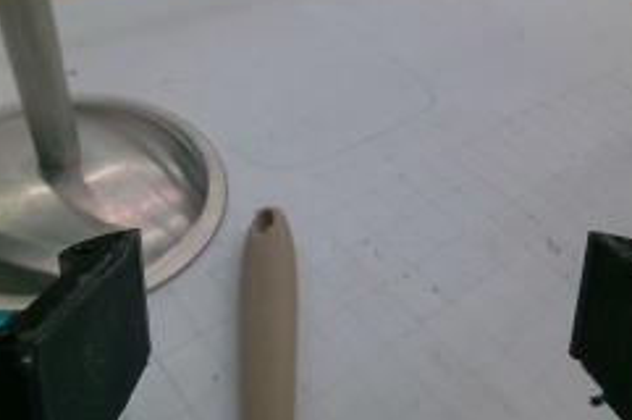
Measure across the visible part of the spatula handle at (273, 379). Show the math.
True size ≈ 1.9 cm
Endpoints: (242, 379), (295, 379)
Apparent size = 295 - 242 = 53 px
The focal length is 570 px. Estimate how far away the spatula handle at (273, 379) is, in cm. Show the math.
Depth = focal length × true size / apparent size = 570 × 1.9 / 53 = 20.4 cm
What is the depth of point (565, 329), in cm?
24.7
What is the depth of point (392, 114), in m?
0.34
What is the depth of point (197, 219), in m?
0.26
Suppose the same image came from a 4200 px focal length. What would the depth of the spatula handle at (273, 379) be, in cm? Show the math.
Depth = focal length × true size / apparent size = 4200 × 1.9 / 53 = 150.6 cm
